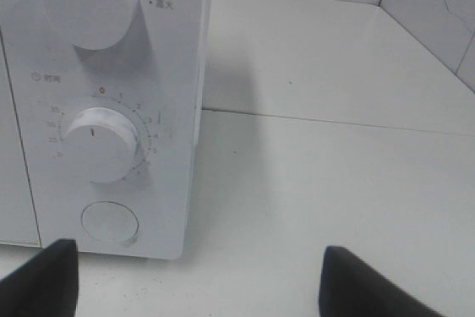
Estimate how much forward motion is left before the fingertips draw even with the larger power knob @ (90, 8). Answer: Approximately 8.6 centimeters.
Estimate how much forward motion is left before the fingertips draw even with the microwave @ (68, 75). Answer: Approximately 10.9 centimeters.
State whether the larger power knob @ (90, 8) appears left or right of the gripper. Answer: Left.
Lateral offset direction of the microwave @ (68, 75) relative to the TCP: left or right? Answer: Left.
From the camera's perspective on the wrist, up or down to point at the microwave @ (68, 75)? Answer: Up.
